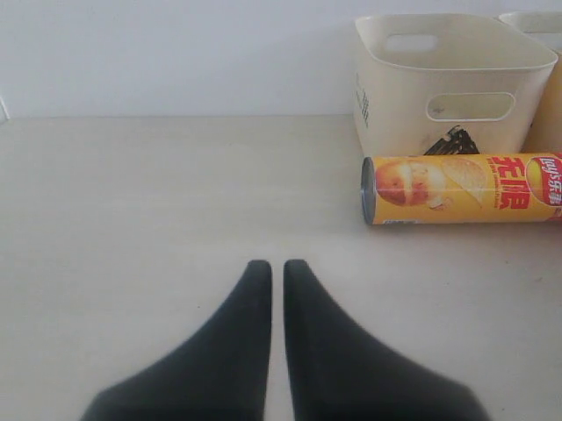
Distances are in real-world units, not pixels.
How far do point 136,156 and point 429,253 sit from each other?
1.271ft

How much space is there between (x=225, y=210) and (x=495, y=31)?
1.335 feet

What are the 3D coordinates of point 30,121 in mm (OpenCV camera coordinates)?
(-389, -109, 683)

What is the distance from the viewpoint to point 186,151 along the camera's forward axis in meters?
0.588

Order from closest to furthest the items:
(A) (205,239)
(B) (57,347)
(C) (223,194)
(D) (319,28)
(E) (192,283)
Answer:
1. (B) (57,347)
2. (E) (192,283)
3. (A) (205,239)
4. (C) (223,194)
5. (D) (319,28)

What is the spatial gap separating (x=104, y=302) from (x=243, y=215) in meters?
0.160

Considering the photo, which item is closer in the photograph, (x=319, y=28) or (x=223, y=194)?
(x=223, y=194)

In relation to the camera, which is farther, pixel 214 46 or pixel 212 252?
pixel 214 46

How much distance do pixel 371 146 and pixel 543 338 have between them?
10.06 inches

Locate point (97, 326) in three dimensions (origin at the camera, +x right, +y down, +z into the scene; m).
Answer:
(-0.142, 0.107, 0.343)

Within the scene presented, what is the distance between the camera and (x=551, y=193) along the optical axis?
15.74 inches

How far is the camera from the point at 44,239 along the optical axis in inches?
17.15

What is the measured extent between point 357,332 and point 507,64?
538 millimetres

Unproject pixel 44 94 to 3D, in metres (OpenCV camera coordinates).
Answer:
(-0.358, -0.148, 0.666)

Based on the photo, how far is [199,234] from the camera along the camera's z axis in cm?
43.6

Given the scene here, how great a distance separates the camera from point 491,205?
39.9cm

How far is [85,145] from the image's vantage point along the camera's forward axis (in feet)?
1.997

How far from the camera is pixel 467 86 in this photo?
1.313 feet

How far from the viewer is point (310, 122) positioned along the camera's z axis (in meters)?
0.663

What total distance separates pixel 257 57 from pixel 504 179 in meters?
0.381

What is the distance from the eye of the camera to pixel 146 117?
2.252 feet

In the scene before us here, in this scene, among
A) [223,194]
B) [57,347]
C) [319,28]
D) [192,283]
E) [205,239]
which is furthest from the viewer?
[319,28]
